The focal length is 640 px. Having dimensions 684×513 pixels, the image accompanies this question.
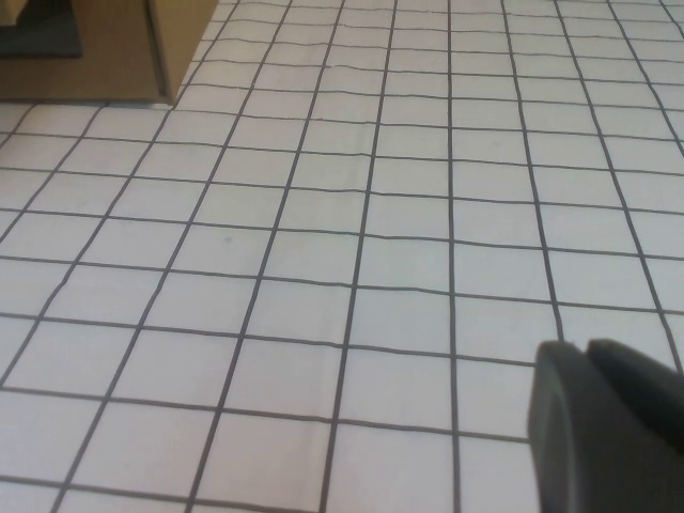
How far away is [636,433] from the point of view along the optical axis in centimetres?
7.8

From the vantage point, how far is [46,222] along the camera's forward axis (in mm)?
356

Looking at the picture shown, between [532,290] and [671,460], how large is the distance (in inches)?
9.74

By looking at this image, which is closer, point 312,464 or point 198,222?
point 312,464

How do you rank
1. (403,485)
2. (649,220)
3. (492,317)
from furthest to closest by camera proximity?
(649,220)
(492,317)
(403,485)

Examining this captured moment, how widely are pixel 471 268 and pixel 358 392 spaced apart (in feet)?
0.312

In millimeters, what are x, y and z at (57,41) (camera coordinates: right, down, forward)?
(-178, -144, 419)

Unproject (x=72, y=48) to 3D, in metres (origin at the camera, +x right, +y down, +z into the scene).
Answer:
(-0.169, -0.140, 0.422)

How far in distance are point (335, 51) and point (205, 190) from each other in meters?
0.197

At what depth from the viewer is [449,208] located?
1.178 ft

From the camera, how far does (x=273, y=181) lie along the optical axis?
1.251 ft

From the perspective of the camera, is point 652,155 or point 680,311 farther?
point 652,155

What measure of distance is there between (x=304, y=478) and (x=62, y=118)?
31.8 cm

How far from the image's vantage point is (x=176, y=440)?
0.830 ft

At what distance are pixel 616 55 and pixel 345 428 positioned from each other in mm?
393

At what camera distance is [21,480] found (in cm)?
24.2

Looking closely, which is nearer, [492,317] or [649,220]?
[492,317]

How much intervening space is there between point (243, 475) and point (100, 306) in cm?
11.7

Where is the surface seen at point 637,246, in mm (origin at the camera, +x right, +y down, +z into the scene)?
(156, -9, 333)

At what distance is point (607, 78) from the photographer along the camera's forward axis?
470mm

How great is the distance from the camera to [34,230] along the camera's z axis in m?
0.352

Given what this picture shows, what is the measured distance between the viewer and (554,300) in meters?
0.306

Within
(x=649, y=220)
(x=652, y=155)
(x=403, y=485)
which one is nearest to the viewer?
(x=403, y=485)
